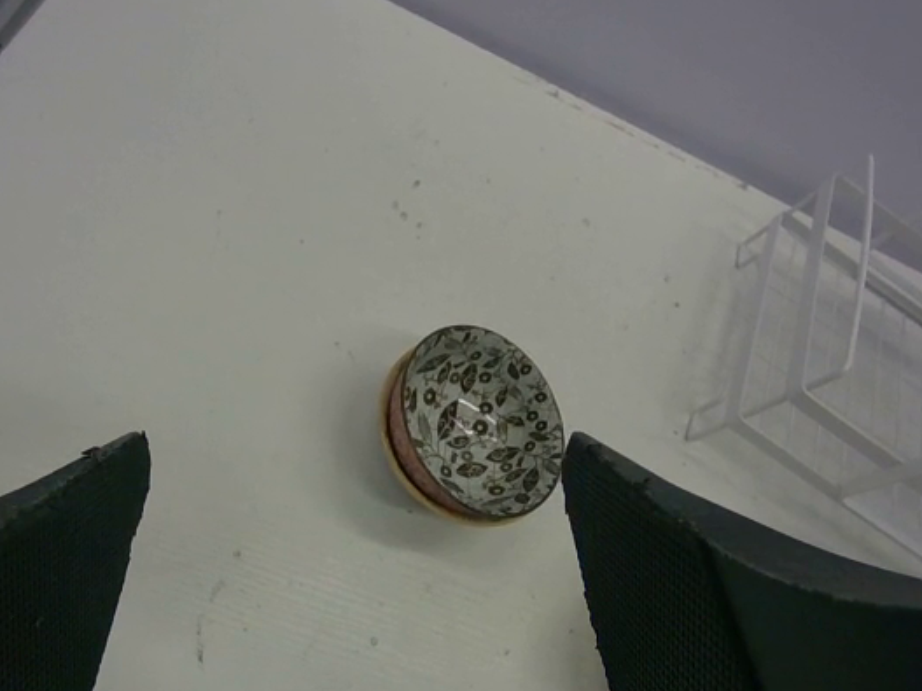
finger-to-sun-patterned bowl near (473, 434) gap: 30.6 cm.
